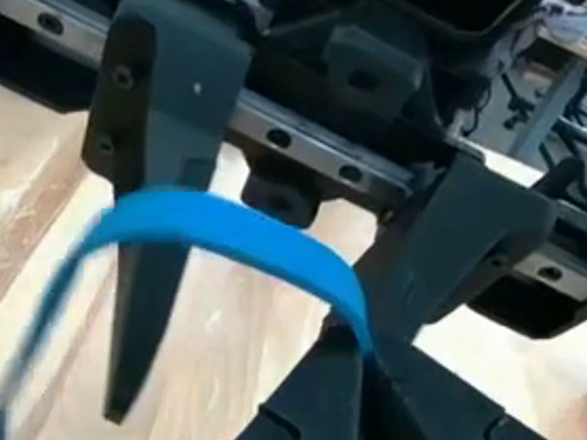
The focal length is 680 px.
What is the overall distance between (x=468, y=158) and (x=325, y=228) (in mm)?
357

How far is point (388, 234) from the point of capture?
166 millimetres

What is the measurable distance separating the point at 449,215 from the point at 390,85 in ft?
0.108

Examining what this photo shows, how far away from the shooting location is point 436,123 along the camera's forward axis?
0.574 ft

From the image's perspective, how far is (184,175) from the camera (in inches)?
5.42

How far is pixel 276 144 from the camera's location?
0.582ft

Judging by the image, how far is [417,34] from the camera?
16.4 centimetres

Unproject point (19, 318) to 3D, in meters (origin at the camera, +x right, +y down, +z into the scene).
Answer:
(-0.136, 0.049, 0.338)

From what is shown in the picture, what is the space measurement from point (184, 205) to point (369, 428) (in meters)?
0.043

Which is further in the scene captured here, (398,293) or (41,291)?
(41,291)

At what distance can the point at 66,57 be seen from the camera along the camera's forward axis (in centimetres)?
18.8

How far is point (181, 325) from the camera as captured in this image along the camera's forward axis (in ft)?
1.242

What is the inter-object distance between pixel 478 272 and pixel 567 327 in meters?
0.055

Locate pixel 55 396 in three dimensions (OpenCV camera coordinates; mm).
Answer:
(-109, 81, 310)

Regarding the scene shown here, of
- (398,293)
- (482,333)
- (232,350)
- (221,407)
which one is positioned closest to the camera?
(398,293)

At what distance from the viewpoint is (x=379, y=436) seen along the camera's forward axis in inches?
3.45

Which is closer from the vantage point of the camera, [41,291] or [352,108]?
[352,108]

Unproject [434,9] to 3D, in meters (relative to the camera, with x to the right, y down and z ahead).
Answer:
(0.034, -0.050, 0.165)

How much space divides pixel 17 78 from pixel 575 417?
1.331 feet

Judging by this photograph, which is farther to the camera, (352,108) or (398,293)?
(352,108)

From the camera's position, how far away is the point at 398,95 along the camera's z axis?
160 millimetres

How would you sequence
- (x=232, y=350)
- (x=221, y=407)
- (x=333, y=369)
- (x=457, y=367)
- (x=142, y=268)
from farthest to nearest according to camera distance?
(x=457, y=367) > (x=232, y=350) > (x=221, y=407) > (x=142, y=268) > (x=333, y=369)
